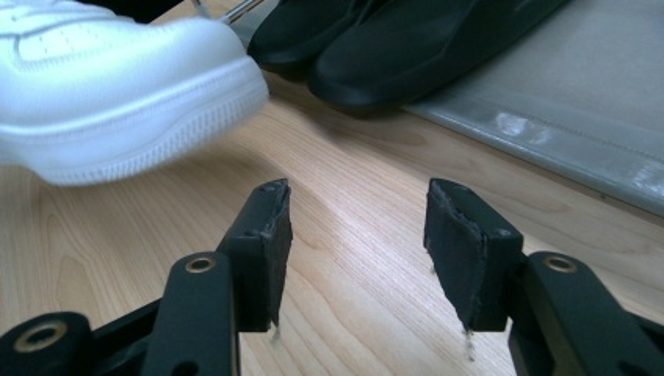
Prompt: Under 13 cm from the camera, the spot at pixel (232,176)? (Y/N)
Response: N.

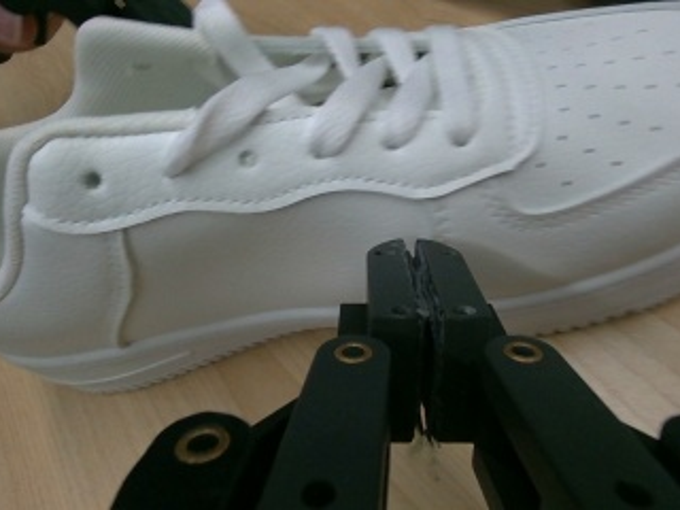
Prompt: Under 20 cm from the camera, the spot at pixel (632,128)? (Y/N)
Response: Y.

